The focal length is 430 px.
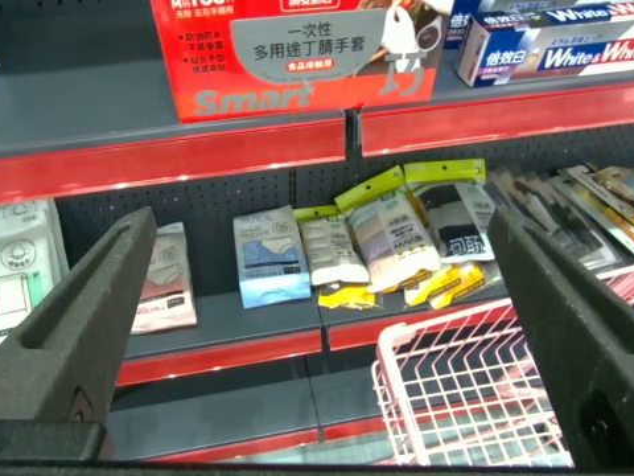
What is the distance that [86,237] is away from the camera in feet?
2.607

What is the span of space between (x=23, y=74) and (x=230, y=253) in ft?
1.449

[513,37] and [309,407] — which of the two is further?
[309,407]

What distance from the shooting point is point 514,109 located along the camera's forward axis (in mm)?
436

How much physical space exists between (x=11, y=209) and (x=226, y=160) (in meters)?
0.508

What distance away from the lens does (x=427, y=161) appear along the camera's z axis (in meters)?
0.849

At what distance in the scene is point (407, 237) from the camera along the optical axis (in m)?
0.751

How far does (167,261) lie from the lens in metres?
0.741

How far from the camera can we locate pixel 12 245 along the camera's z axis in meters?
0.663

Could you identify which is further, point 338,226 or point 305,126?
point 338,226

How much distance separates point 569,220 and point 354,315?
1.511ft

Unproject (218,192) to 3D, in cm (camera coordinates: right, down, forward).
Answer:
(-18.3, -8.4, 80.1)

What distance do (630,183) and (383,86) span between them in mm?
831

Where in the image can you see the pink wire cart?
(461,384)

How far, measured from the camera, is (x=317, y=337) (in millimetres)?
718

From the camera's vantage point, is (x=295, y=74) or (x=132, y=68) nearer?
(x=295, y=74)

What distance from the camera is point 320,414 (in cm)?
102.0

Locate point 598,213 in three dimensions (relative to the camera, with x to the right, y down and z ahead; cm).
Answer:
(56.1, -4.9, 91.8)
